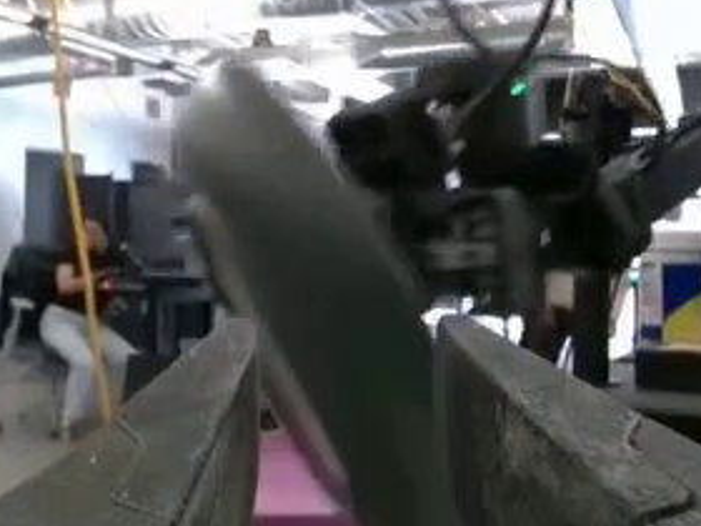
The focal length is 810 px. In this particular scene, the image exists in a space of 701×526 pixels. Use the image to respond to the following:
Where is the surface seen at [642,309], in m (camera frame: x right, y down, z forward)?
(0.440, 0.069, 1.279)

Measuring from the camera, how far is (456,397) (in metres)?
0.097

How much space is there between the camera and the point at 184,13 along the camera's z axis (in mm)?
4943

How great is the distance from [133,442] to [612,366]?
1199mm

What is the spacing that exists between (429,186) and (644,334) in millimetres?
961

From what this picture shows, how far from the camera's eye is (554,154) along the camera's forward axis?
0.477 metres

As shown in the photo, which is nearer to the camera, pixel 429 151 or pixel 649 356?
pixel 429 151

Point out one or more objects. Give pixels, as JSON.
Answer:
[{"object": "black plate", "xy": [309, 344]}]

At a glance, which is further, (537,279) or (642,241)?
(642,241)

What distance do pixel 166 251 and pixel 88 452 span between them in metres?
4.448

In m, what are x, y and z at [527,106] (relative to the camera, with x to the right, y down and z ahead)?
(0.099, -0.090, 0.469)

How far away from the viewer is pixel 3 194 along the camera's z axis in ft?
18.735

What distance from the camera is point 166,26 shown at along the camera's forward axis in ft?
16.595

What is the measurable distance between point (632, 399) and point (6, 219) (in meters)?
5.487

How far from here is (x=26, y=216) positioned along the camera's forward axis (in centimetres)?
575.3

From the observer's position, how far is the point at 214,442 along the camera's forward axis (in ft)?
0.239

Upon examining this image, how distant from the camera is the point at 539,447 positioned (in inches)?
2.97

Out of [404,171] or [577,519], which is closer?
[577,519]
